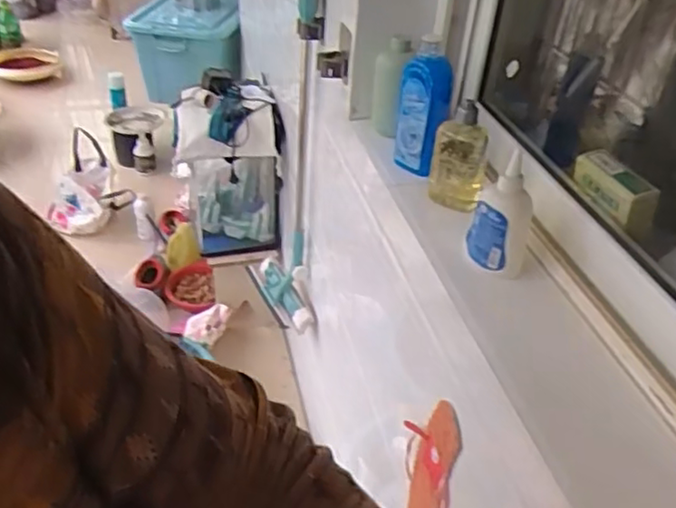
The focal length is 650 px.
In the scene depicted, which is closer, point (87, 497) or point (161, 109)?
point (87, 497)

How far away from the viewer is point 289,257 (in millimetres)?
1860

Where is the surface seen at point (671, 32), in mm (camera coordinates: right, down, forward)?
(476, -316, 919)

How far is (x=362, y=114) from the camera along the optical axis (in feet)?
3.375

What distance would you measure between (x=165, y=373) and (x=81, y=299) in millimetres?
58

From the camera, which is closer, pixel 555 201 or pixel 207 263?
pixel 555 201

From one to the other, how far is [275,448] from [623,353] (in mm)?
413

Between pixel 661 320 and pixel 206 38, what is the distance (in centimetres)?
189.9

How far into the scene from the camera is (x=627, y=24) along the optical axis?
0.903 meters

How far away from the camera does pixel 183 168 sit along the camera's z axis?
2.036m

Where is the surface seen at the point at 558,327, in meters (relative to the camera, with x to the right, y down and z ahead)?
(0.227, 0.076, 0.665)

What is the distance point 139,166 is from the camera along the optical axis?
2.461 meters

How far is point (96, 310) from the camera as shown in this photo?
0.277 m

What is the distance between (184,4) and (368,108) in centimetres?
157.3

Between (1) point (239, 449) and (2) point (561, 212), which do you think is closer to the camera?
(1) point (239, 449)

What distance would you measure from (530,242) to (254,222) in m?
1.132

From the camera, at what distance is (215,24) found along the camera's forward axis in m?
2.196

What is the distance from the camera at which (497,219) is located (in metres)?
0.683

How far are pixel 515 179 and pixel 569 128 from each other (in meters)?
0.451

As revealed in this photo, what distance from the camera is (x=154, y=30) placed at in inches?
84.66

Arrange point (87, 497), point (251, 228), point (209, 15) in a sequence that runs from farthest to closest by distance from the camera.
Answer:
point (209, 15)
point (251, 228)
point (87, 497)

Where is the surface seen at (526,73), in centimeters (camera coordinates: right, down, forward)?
(29.8, -28.7, 102.4)

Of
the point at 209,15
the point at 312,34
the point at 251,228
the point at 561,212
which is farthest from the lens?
the point at 209,15
